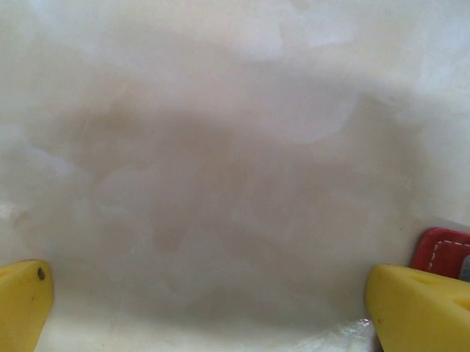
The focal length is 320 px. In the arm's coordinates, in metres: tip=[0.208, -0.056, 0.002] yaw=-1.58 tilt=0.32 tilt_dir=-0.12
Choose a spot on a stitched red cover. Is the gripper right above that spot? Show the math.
Stitched red cover: pixel (442, 248)
Where the gripper would land: (210, 277)
Offset right in the image ≈ 0.065 m
Offset up in the image ≈ 0.011 m
Image right, in the arm's axes = (cos(yaw), sin(yaw)) = (cos(-1.58), sin(-1.58)) = (-0.009, -1.000)
Image up, in the arm's axes = (-sin(yaw), cos(yaw)) = (1.000, -0.009)
Move = offset right · image right + offset up · image up = 0.065 · (-0.009, -1.000) + 0.011 · (1.000, -0.009) = (0.010, -0.065) m
Target = tip + move = (0.208, -0.056) + (0.010, -0.065) = (0.218, -0.121) m
Length of the move = √(0.010² + (-0.065)²) = 0.066 m
Lined up (within 0.02 m)? 0.066 ≥ 0.02, so no
